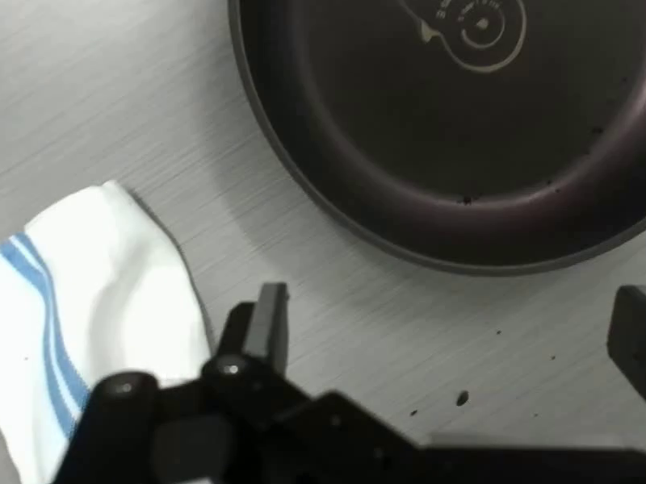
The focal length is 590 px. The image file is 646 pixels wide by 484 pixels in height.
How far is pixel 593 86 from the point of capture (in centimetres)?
38.4

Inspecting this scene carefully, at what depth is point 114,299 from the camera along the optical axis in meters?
0.356

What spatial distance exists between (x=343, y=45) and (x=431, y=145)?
0.279 ft

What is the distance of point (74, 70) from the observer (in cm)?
36.6

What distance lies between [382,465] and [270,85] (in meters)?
0.289

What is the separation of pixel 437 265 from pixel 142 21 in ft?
0.759

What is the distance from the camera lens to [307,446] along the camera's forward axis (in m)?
0.088

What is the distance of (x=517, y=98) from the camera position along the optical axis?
38.4cm

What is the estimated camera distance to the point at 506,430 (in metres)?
0.432

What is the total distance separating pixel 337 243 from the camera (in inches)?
15.66

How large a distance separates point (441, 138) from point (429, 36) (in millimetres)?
64

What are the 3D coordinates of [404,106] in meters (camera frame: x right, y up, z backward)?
(0.053, 0.087, -0.380)

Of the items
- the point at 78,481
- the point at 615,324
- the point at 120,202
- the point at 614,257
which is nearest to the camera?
the point at 78,481

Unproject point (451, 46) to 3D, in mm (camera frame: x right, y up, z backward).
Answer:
(82, 125, -375)

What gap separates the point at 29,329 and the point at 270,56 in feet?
0.731

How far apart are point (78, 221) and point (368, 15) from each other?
0.214 meters

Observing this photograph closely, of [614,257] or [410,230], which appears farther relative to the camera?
[614,257]

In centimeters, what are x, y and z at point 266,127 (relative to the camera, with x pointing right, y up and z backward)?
(-3.1, 6.3, -32.4)

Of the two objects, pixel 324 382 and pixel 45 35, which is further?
pixel 324 382

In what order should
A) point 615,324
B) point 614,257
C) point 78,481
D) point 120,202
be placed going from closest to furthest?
point 78,481, point 615,324, point 120,202, point 614,257

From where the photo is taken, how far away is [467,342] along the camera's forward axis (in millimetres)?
418

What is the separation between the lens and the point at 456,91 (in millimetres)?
381
